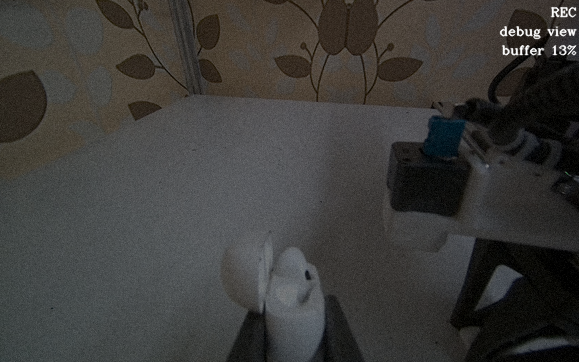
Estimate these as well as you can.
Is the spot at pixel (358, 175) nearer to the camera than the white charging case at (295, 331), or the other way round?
Should be the white charging case at (295, 331).

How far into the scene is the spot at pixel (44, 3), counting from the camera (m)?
0.396 m or so.

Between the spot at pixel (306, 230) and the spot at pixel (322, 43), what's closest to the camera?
It's the spot at pixel (306, 230).

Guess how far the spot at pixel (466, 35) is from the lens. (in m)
The camera is 0.538 m from the spot at pixel (466, 35).

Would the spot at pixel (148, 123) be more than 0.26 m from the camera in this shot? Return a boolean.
True

